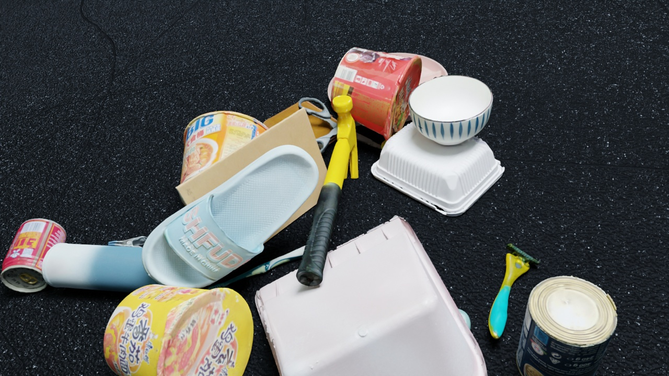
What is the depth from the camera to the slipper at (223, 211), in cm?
58.9
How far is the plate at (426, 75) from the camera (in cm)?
92.3
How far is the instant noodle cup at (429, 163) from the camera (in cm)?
73.3
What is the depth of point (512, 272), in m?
0.55
